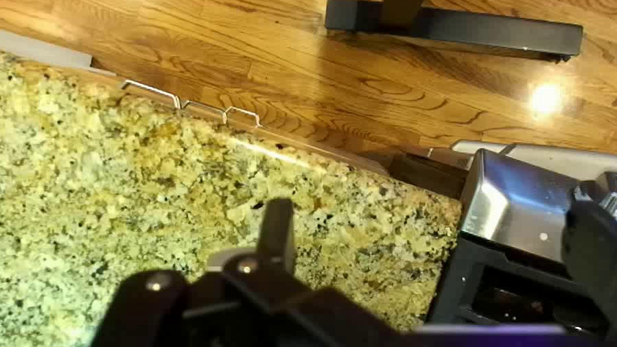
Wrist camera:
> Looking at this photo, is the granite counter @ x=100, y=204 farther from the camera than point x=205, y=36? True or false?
False.
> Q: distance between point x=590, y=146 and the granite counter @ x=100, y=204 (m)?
1.31m.
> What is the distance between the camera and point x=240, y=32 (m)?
1.41m.
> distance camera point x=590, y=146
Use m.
1.37m.
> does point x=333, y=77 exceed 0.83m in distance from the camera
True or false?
True.
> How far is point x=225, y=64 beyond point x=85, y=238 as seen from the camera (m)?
0.89m.
